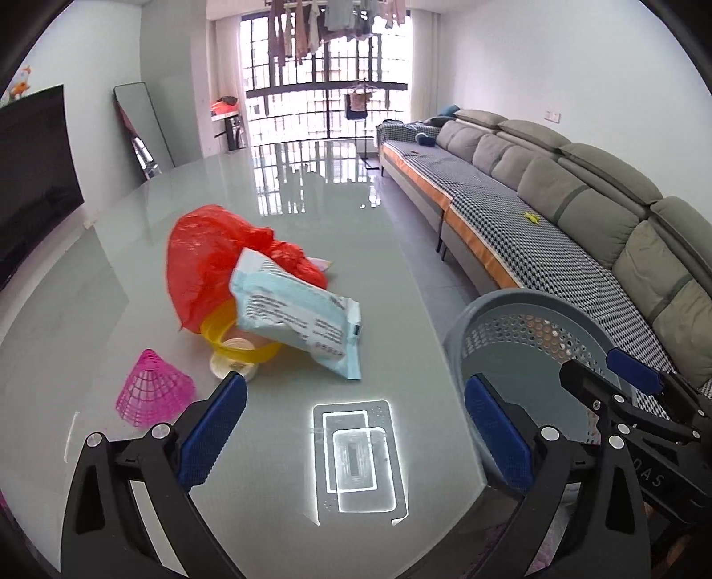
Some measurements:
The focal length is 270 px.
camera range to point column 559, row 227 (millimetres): 1099
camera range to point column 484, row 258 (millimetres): 1032
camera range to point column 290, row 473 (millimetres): 146
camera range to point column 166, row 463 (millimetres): 49
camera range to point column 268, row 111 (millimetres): 3016
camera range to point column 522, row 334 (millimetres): 336
